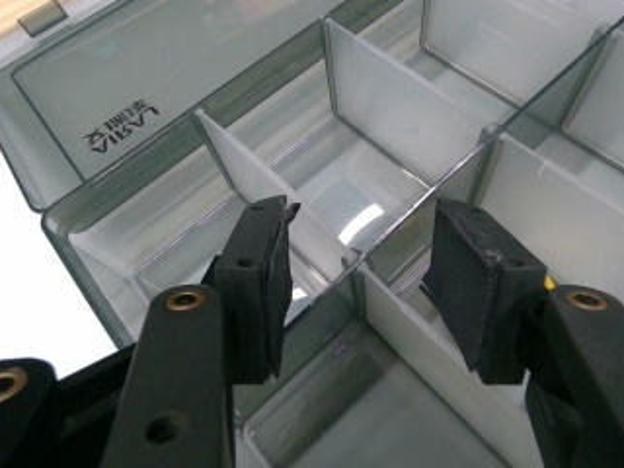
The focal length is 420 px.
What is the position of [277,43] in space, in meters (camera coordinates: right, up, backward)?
(-0.015, 0.083, -0.185)

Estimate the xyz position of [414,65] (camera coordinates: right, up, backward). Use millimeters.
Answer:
(42, 68, -168)

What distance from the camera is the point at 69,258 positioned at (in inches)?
4.08

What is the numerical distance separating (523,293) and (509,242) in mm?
11

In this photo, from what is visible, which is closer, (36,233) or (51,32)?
(36,233)

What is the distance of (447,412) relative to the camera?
0.110 metres

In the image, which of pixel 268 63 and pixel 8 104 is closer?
pixel 268 63

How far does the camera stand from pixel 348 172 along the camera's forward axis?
14.9 cm

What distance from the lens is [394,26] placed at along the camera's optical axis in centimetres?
17.6

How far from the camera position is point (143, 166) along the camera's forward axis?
0.112 metres

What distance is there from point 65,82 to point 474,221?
0.192 metres

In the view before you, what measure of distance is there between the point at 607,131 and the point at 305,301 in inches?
4.36

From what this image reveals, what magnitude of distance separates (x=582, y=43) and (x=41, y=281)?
18.7 centimetres

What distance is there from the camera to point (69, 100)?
187 millimetres

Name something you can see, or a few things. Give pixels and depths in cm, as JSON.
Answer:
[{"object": "dividers", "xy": [379, 108], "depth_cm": 13.4}]

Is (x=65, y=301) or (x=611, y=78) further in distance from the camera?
(x=65, y=301)

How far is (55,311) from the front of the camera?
0.142m

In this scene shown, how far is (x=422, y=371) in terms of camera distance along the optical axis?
11.0 cm
